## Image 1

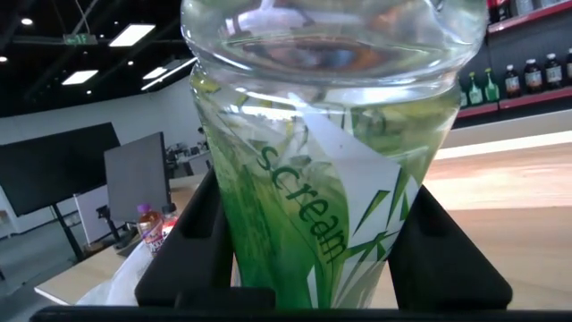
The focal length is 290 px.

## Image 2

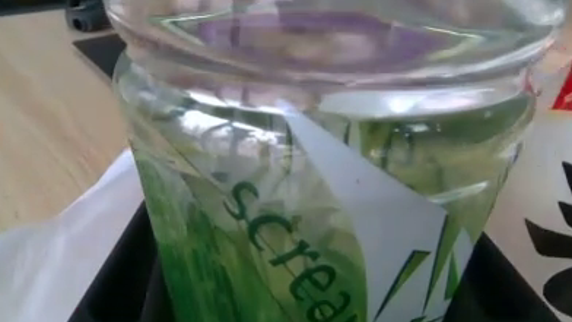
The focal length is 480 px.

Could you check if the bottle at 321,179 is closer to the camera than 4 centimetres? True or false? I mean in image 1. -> false
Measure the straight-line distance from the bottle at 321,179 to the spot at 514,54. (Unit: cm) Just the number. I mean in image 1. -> 223.4
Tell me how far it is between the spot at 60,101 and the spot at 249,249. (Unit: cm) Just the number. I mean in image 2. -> 44.5
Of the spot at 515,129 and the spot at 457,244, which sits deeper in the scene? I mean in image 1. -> spot at 515,129
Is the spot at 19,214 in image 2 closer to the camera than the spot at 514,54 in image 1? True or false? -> true
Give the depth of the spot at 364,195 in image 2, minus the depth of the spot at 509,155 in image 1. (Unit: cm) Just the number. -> -48.5
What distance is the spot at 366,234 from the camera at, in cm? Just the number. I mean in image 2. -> 6.6
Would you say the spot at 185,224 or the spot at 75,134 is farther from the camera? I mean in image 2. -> spot at 75,134
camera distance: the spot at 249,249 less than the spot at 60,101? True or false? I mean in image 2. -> true
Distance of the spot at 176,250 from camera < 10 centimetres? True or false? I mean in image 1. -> true
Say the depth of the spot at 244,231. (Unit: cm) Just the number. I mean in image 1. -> 8.1
